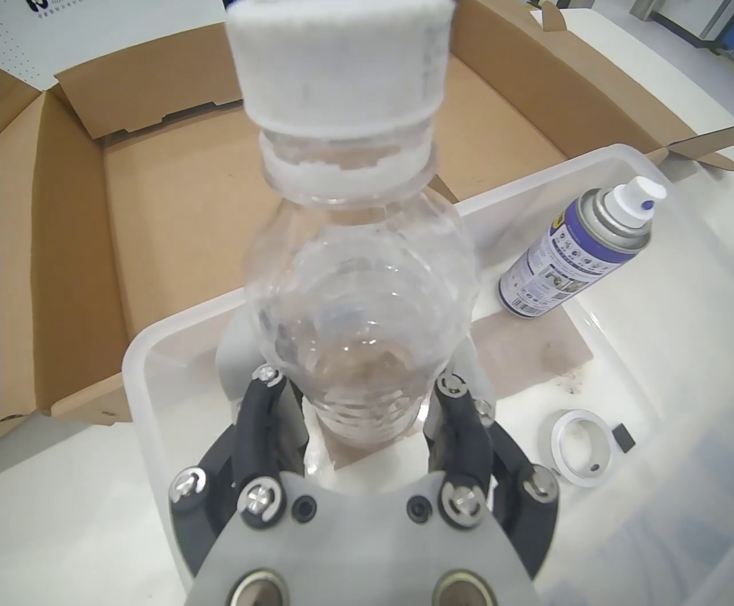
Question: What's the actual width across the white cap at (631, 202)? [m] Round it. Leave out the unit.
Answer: 0.02

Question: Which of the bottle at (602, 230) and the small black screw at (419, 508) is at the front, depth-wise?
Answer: small black screw

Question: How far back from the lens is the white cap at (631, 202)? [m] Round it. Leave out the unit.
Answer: 0.12

